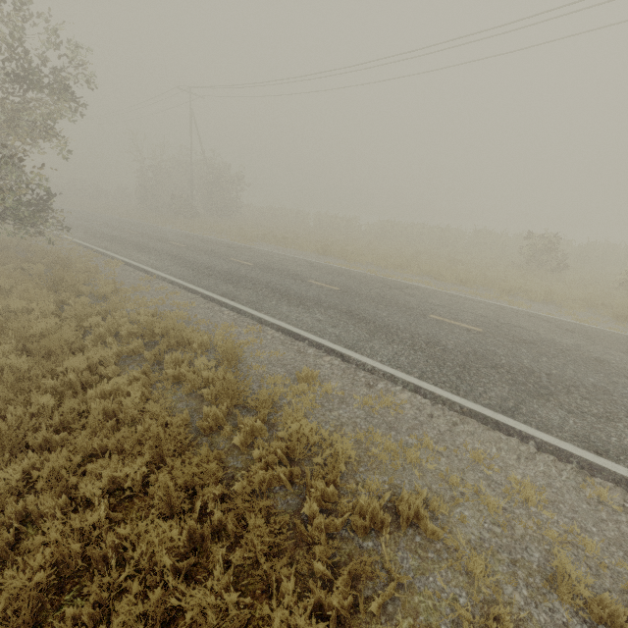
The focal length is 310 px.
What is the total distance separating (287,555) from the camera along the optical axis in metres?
3.42

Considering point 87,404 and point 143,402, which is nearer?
point 87,404

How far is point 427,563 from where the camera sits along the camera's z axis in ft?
11.2

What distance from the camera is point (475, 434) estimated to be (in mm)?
5301

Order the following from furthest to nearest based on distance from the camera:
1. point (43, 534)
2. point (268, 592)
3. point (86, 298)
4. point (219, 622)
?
point (86, 298), point (43, 534), point (268, 592), point (219, 622)

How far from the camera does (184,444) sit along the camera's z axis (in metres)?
4.94

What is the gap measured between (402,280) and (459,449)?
10552mm

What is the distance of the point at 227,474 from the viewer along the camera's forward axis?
14.6 ft

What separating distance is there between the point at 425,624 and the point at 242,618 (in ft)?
5.61

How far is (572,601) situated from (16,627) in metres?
5.14

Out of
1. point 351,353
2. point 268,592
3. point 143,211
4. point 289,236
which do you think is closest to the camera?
point 268,592

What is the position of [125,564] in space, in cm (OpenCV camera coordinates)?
(-205, 272, 341)

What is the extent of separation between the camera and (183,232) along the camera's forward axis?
23.7 metres

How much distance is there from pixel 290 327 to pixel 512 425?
540 cm

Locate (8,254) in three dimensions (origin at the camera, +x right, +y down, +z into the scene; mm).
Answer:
(-13309, -2585, 13672)

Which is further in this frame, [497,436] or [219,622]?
[497,436]

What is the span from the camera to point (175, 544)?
3338mm

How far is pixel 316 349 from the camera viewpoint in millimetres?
7750

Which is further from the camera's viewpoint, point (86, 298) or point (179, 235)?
point (179, 235)

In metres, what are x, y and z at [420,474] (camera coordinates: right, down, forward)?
(1.49, 2.24, 4.39)

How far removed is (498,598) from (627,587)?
56.4 inches

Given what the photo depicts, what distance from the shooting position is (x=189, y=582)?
3.29 meters
